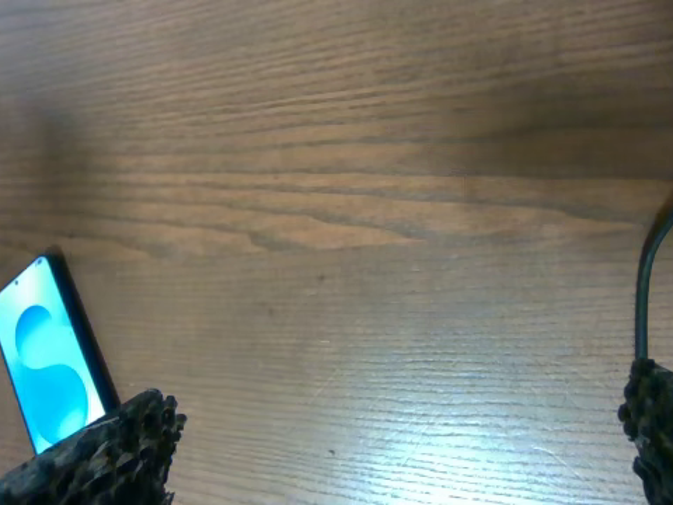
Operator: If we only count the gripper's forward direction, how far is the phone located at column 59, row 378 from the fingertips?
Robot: 169 mm
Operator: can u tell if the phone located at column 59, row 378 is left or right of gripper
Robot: Left
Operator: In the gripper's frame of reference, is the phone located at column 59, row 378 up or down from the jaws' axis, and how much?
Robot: 135 mm down
